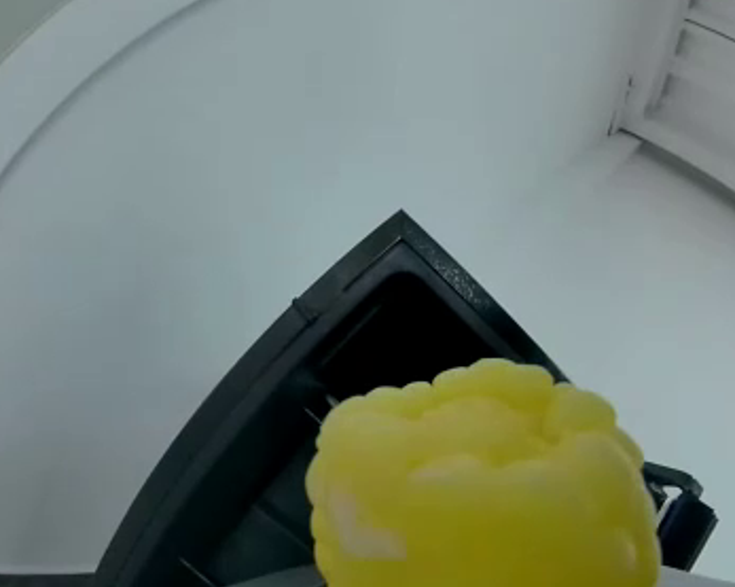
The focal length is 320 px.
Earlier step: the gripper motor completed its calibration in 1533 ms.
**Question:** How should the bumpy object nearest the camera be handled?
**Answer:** It should be gripped gently and evenly on opposite sides, so that its rounded bumps do not cause it to slip.

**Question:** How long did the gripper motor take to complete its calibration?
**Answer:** 1533 ms

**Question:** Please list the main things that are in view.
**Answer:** A bumpy yellow object, a black pointed structure and white walls

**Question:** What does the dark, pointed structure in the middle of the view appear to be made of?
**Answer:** It appears to be made mostly of black plastic.

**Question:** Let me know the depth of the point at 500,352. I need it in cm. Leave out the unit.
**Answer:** 22.8

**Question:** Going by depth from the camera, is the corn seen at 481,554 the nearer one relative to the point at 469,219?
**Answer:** Yes

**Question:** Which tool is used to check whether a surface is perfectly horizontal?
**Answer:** A spirit level

